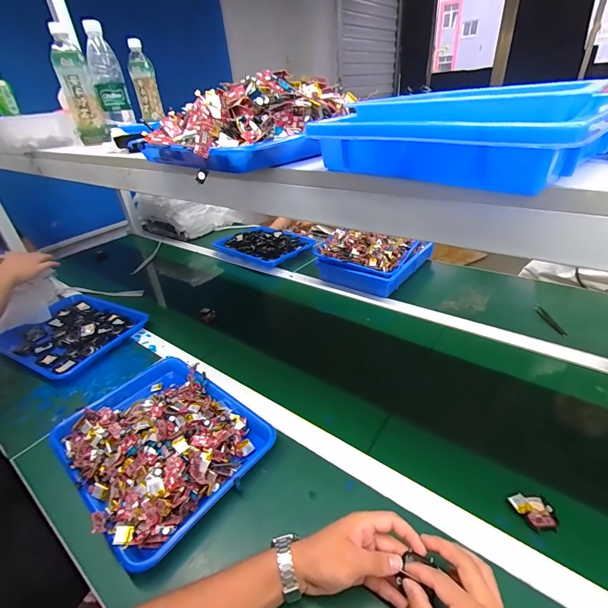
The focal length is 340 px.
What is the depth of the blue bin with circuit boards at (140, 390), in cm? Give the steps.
Edge pixels: (119, 564), (267, 421)
Real span ≈ 34.3 cm
Apparent span = √((267 - 119)² + (564 - 421)²) = 206 px
Distance = focal length · real span / apparent span = 340 · 34.3 / 206 = 56.6 cm
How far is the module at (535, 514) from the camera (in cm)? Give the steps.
Edge pixels: (517, 492), (555, 530)
Real span ≈ 7.0 cm
Apparent span = √((555 - 517)² + (530 - 492)²) = 54 px
Distance = focal length · real span / apparent span = 340 · 7.0 / 54 = 44.1 cm
